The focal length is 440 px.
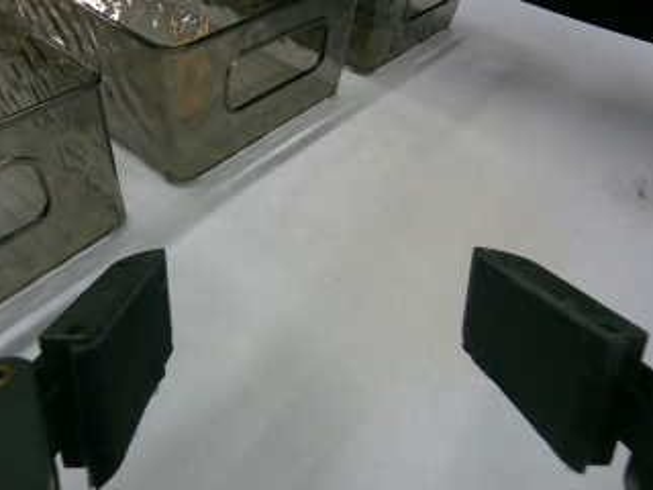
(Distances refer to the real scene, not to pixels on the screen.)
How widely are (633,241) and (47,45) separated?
0.31m

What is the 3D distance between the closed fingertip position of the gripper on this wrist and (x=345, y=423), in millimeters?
80

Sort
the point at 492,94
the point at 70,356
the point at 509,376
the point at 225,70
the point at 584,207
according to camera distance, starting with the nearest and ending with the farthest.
the point at 70,356 → the point at 509,376 → the point at 225,70 → the point at 584,207 → the point at 492,94

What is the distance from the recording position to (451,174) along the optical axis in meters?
0.28

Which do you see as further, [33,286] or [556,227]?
[556,227]

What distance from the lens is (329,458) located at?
158 millimetres

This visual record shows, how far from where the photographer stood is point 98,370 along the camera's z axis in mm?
63

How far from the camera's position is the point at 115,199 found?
192 millimetres

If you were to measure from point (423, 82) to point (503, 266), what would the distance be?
0.962ft

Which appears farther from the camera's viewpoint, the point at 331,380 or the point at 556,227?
the point at 556,227

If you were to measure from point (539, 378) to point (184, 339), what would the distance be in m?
0.14

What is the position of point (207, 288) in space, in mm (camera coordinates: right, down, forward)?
(-54, 20, 194)

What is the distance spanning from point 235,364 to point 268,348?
0.60 inches

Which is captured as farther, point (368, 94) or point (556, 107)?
point (556, 107)

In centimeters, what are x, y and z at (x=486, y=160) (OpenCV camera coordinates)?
(10.2, -5.4, 29.6)

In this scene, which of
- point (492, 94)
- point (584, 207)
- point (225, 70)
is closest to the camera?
point (225, 70)

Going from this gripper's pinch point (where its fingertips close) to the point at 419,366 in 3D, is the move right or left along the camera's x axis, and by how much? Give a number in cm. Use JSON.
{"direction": "right", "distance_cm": 4.0}

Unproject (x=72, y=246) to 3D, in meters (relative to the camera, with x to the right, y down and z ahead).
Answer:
(-0.112, 0.000, 0.185)

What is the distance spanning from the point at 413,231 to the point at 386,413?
10.1 cm

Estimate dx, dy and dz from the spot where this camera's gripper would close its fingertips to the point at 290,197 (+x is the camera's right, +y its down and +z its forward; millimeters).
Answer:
(-18, -34, 128)

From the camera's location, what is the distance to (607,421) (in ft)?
0.24

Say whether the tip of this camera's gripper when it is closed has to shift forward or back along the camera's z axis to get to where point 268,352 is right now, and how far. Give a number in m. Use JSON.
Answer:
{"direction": "forward", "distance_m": 0.066}

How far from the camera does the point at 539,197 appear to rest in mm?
279

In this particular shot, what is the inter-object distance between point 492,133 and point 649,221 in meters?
0.11

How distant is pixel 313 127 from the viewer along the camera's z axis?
0.29 metres

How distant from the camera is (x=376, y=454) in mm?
162

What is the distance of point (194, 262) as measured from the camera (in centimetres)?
20.2
